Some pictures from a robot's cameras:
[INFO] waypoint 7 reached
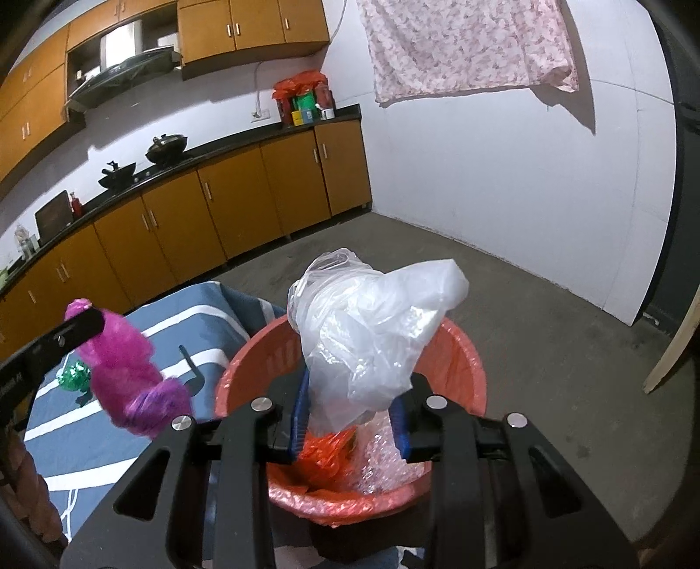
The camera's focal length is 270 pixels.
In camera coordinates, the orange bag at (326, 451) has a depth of 259 millimeters.
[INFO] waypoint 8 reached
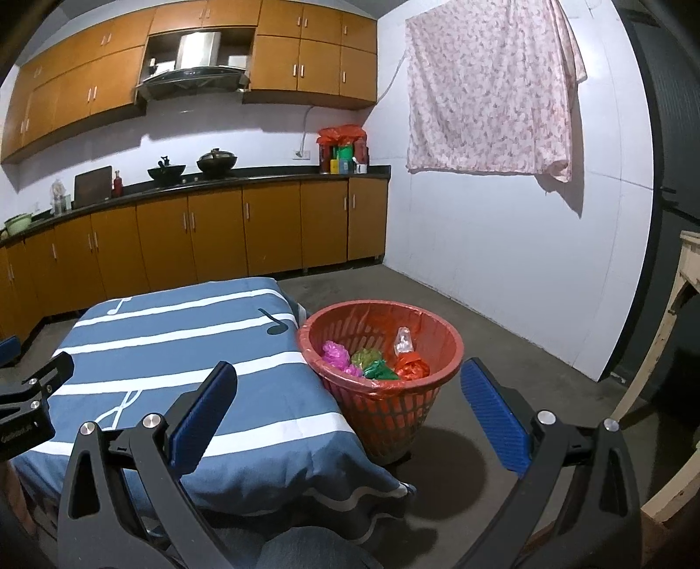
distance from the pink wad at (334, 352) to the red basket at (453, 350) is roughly 207 millimeters
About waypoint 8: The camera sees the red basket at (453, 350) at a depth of 432 millimeters.
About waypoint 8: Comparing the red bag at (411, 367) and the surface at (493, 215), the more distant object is the surface at (493, 215).
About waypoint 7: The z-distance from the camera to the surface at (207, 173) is 1349 millimeters.
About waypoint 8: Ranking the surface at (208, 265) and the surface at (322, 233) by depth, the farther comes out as the surface at (322, 233).
